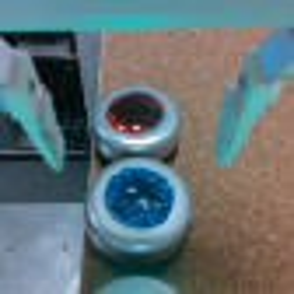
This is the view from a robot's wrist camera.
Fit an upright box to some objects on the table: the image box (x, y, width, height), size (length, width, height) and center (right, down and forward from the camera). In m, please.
silver jar with blue lid: [84, 158, 108, 108]; [0.066, 0.065, 0.045]; [-0.005, 0.043, 0.238] m
silver jar with blue lid: [91, 84, 91, 77]; [0.066, 0.065, 0.042]; [-0.009, -0.013, 0.286] m

